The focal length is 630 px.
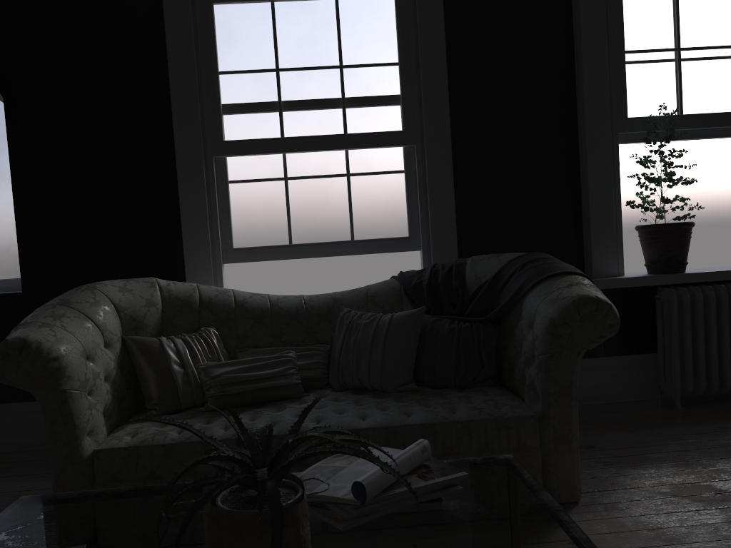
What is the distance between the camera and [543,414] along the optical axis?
2857 millimetres

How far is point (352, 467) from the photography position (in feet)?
5.18

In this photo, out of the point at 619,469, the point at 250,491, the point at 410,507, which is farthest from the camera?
the point at 619,469

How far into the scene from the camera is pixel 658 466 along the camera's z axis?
326cm

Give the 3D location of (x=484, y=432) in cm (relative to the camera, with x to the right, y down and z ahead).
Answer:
(53, 65, 283)

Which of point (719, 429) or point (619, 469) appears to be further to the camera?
point (719, 429)

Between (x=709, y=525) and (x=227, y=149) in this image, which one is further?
(x=227, y=149)

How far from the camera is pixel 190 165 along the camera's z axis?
13.7 ft

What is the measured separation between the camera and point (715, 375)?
4.21 metres

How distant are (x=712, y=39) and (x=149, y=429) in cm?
441

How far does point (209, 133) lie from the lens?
421cm

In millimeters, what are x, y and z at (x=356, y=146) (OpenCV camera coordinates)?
(-60, -946, 4275)

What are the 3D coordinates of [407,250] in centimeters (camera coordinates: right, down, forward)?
(29, -25, 438)

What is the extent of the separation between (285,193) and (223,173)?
43 cm

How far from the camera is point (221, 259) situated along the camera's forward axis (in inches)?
168

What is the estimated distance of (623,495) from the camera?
2.92 metres

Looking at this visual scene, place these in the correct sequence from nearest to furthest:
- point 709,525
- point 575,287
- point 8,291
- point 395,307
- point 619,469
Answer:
point 709,525 → point 575,287 → point 619,469 → point 395,307 → point 8,291

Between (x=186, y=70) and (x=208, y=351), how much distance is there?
1933 mm

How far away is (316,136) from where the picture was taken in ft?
14.0

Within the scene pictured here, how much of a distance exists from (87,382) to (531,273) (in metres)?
2.22

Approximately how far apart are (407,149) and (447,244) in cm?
71

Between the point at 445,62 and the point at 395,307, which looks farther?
the point at 445,62

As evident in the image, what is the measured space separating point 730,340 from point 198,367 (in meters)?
3.51
